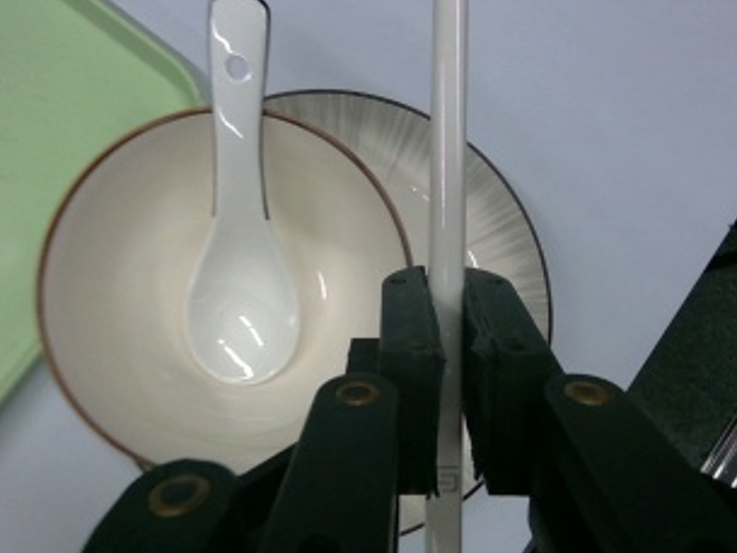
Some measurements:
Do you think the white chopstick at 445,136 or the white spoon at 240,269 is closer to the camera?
white chopstick
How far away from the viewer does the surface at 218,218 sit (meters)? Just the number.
0.182
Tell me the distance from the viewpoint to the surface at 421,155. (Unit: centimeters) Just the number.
22.6
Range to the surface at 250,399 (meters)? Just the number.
0.208
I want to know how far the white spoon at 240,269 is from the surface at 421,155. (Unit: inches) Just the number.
3.6
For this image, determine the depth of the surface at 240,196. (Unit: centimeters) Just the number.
17.8
